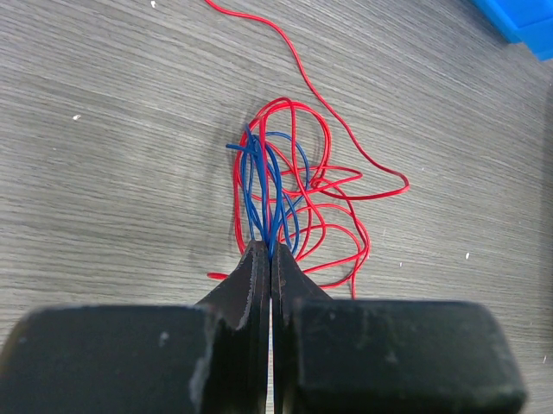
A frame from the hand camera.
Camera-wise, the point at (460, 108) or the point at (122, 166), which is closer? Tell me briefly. The closer one is the point at (122, 166).
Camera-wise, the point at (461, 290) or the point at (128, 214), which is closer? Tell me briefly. The closer one is the point at (128, 214).
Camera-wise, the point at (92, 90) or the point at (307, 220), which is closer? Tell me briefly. The closer one is the point at (92, 90).
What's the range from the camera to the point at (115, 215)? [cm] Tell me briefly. Around 17.6 cm.
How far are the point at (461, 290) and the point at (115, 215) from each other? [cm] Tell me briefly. ~28.7 cm
